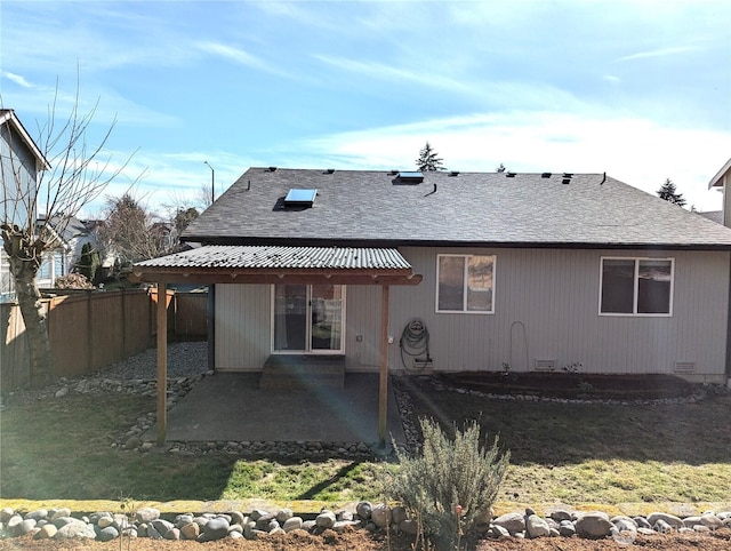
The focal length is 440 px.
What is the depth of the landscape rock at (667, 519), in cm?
370.5
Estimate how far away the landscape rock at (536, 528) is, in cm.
349.6
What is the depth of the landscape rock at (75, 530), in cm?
334.6
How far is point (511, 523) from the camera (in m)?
3.549
